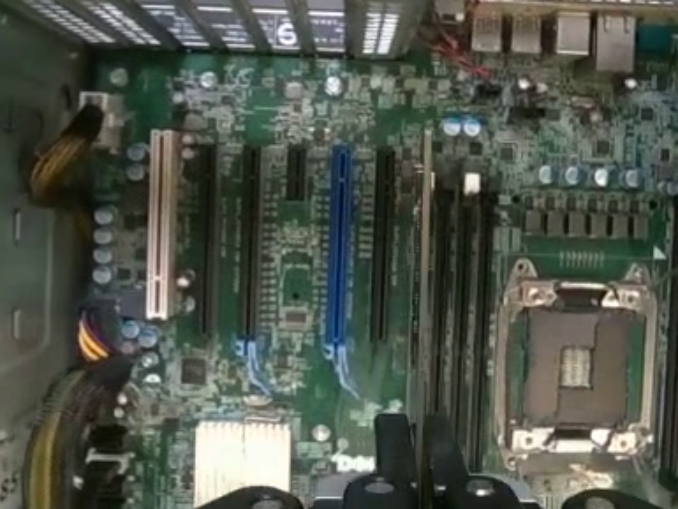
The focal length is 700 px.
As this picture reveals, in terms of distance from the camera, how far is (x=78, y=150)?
26.0cm

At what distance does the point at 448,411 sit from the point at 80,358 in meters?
0.174

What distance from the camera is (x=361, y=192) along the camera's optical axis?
0.327 metres

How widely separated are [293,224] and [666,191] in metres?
0.177

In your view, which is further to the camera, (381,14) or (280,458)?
(280,458)

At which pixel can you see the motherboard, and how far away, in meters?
[284, 374], 0.335 meters

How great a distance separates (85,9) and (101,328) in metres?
0.146

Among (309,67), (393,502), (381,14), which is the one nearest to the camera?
(393,502)

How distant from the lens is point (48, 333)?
30.5 centimetres

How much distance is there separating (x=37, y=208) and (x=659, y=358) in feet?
0.955

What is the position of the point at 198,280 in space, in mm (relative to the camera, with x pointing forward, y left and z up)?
(328, 66, -12)

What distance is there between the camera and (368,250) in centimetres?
32.9

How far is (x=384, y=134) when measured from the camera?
0.326 metres

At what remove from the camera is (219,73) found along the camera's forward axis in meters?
0.324

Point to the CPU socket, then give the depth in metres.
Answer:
(574, 374), 0.332 metres

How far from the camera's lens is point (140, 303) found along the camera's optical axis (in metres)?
0.326

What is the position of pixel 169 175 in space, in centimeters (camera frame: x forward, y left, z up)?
(31.3, 7.6, 3.6)

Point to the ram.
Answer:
(427, 268)

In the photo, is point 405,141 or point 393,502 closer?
point 393,502

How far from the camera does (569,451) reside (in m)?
0.332
